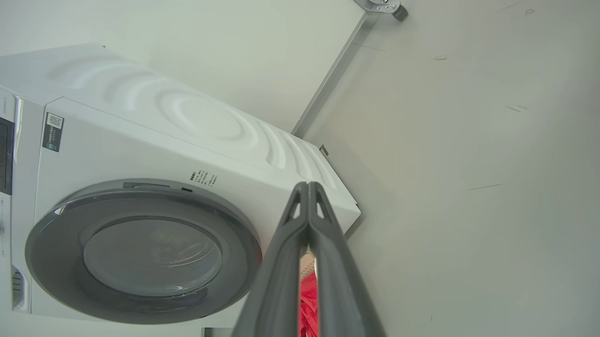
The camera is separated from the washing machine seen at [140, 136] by 41.4cm.
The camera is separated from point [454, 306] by 42.3cm.
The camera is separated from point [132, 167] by 43.5cm.
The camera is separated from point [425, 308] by 46.4cm.
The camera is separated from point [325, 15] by 91.3cm.
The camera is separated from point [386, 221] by 61.9cm.
